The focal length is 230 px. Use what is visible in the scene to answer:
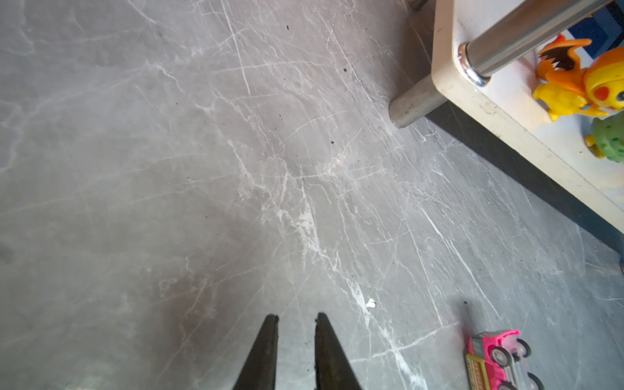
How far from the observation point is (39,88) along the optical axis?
104 millimetres

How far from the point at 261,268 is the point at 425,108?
170 mm

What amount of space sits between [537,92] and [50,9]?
32.5 centimetres

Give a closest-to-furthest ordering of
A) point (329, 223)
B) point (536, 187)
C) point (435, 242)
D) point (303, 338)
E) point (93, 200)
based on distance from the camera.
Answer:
1. point (93, 200)
2. point (303, 338)
3. point (329, 223)
4. point (435, 242)
5. point (536, 187)

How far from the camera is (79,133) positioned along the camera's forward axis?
0.354 feet

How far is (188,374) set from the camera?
109 millimetres

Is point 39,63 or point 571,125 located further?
point 571,125

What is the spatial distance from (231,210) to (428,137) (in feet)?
0.653

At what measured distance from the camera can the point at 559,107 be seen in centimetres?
18.9

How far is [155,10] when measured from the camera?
0.138 m

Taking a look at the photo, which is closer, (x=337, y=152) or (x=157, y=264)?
(x=157, y=264)

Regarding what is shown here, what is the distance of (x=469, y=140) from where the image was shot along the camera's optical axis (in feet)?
0.877

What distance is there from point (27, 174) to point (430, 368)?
0.855 feet

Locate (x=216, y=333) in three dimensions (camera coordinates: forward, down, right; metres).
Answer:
(0.118, 0.067, -0.050)

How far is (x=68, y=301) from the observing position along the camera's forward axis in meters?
0.094

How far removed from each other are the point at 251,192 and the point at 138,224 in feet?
0.197

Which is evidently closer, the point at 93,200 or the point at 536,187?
the point at 93,200

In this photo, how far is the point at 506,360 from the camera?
16.8 centimetres

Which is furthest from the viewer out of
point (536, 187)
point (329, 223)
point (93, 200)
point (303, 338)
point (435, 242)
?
point (536, 187)

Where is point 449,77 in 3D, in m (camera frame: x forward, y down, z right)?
(0.158, -0.072, 0.089)

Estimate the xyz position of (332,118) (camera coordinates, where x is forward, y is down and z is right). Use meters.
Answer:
(0.185, -0.056, 0.016)

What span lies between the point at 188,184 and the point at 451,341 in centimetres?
22.1

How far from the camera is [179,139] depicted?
0.423 feet
